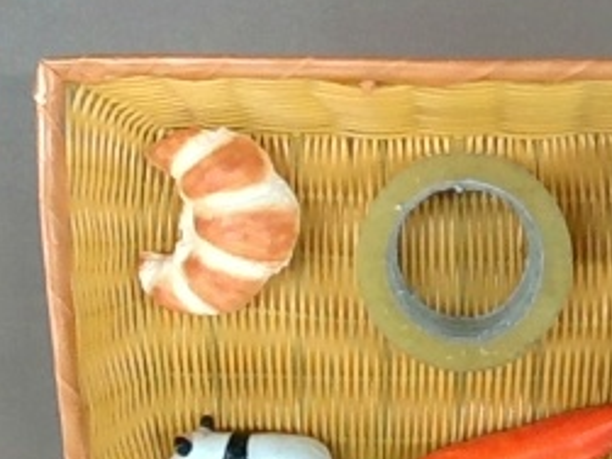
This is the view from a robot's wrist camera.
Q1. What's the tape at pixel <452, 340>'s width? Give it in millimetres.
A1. 109 mm

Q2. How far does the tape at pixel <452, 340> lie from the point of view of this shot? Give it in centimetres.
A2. 48.7 cm

